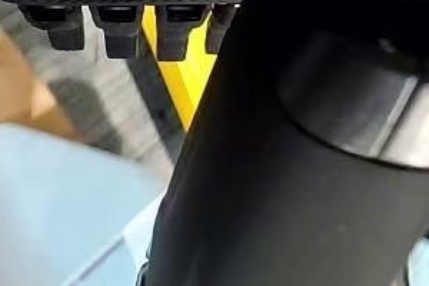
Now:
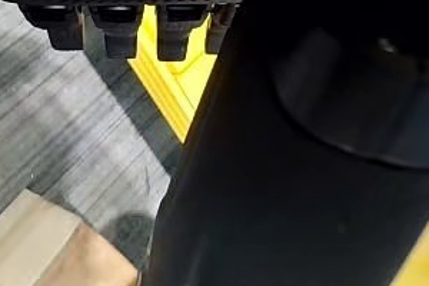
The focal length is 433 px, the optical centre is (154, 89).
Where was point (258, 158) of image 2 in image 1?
on the gripper
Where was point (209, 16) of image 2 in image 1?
on the gripper
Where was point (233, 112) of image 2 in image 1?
on the gripper
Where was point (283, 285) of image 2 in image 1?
on the gripper
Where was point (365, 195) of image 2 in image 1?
on the gripper
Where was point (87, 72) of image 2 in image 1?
out of view
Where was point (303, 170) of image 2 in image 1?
on the gripper
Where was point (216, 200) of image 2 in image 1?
on the gripper
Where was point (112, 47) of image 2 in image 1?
on the gripper
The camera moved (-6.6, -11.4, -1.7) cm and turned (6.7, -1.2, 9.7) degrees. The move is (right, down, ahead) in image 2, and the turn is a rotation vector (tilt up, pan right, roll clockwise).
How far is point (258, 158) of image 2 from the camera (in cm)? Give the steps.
Same point in image 1: it moves with the camera, so can't triangulate
Estimated depth ≈ 6.4 cm
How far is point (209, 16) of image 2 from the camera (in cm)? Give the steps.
Same point in image 1: it moves with the camera, so can't triangulate
Estimated depth ≈ 14.7 cm
